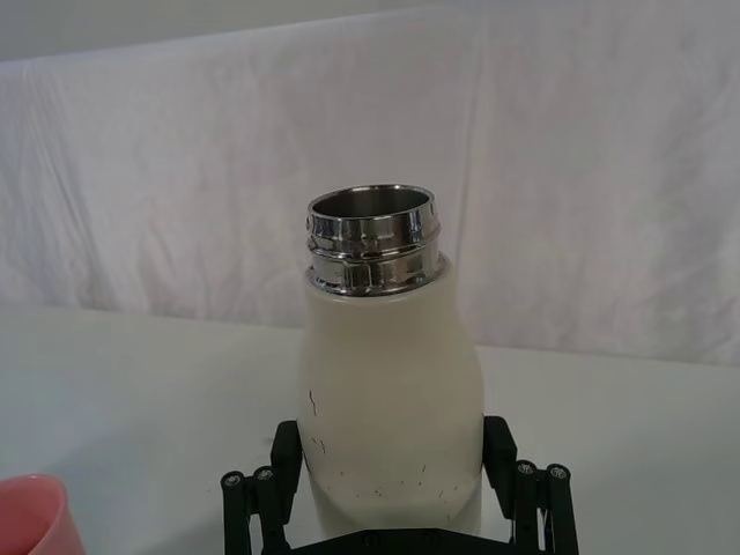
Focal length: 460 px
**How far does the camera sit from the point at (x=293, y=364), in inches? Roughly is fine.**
18 in

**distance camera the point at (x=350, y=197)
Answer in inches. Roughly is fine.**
6 in

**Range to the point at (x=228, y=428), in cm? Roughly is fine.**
38 cm

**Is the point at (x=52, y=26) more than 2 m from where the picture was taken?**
no

